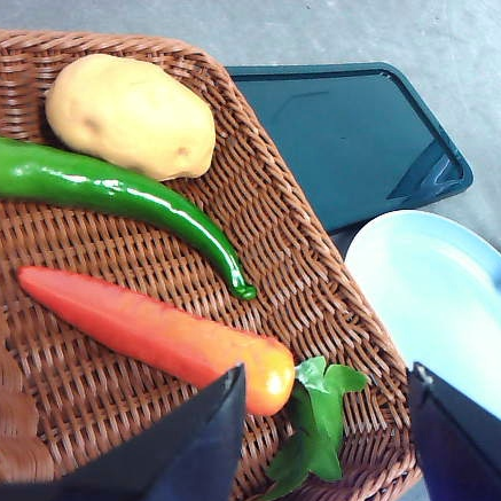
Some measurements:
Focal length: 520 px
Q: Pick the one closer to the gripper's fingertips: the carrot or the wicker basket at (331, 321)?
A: carrot
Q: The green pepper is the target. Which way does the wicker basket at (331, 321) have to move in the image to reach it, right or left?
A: left
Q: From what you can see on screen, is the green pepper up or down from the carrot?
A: up
